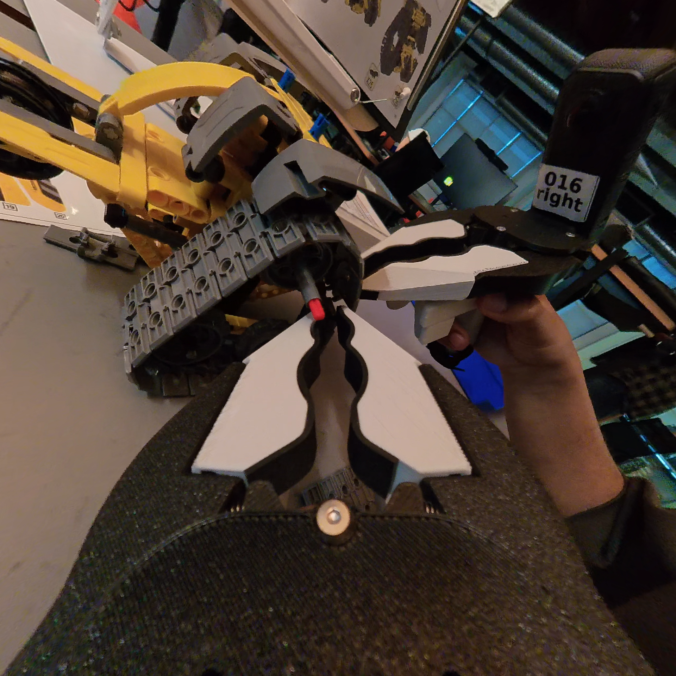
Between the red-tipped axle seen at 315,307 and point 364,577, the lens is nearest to point 364,577.
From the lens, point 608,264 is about 48.9 inches away.
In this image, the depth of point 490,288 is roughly 6.1 inches.
